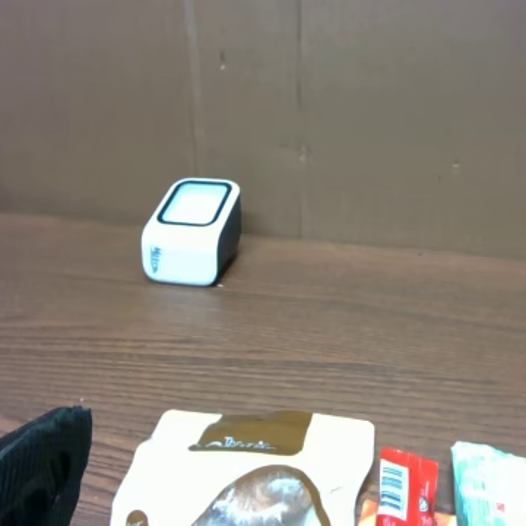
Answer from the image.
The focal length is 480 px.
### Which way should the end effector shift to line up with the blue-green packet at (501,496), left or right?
right

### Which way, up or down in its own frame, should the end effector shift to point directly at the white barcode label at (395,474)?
down

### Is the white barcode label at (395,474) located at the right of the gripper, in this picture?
Yep

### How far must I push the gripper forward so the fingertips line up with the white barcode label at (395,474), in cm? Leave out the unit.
11.5

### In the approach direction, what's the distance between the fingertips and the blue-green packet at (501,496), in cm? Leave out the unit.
11.4

